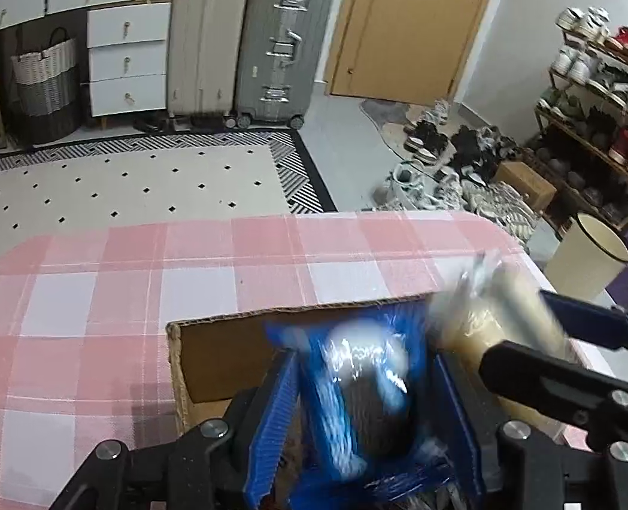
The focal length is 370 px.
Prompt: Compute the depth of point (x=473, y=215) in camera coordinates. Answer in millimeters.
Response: It's 551mm away.

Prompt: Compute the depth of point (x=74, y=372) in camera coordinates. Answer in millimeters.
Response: It's 272mm away.

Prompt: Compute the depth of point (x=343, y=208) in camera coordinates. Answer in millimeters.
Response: It's 1360mm away.

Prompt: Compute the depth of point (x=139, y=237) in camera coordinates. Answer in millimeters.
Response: It's 409mm away.

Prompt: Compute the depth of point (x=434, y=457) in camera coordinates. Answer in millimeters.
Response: It's 105mm away.

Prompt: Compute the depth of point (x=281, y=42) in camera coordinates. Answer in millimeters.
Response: It's 1470mm away.

